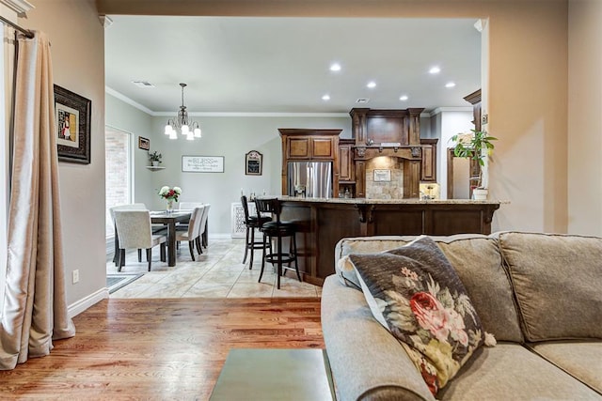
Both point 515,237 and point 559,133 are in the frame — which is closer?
point 515,237

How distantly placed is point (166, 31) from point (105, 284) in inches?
111

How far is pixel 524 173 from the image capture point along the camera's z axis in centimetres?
312

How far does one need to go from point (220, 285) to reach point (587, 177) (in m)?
3.87

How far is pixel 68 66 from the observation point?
2631mm

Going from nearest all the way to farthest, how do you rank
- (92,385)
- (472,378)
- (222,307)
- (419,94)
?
(472,378)
(92,385)
(222,307)
(419,94)

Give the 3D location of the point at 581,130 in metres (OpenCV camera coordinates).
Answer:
(2.69, -0.67, 2.95)

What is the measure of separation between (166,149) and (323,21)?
5.09 m

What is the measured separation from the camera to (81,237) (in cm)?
278

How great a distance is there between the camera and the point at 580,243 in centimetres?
142

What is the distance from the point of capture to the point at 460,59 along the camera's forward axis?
4.20 metres

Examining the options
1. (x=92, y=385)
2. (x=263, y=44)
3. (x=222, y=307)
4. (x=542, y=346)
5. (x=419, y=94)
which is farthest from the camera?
(x=419, y=94)

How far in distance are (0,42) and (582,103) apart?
4772mm

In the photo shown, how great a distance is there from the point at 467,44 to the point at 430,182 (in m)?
3.30

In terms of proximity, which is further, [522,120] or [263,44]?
[263,44]

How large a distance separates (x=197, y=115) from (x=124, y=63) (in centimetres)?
269

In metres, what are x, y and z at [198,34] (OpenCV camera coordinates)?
(-1.17, -1.90, 3.51)

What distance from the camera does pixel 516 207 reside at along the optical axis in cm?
314

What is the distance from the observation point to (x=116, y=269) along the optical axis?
4.33m

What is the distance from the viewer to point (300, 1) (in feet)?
10.1

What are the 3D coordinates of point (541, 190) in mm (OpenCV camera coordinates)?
(2426, -104, 3109)

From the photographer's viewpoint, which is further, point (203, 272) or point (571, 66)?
point (203, 272)

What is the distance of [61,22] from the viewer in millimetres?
2570
